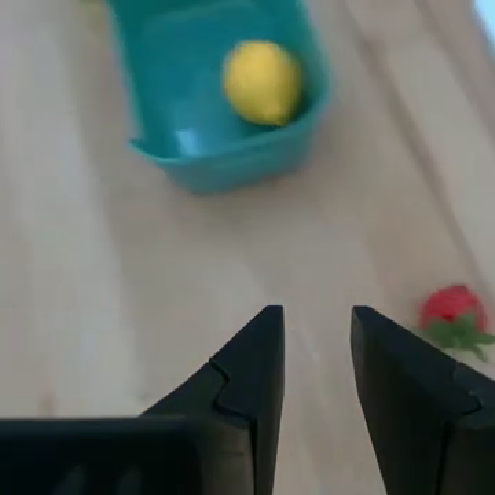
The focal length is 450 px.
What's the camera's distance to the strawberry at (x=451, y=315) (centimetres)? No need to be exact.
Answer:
21 cm
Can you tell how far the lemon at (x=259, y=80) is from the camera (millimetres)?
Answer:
236 mm
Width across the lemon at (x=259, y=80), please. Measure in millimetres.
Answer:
42 mm
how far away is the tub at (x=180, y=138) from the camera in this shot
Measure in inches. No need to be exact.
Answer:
11 in
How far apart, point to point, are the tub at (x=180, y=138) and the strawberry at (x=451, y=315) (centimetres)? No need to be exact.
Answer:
18 cm
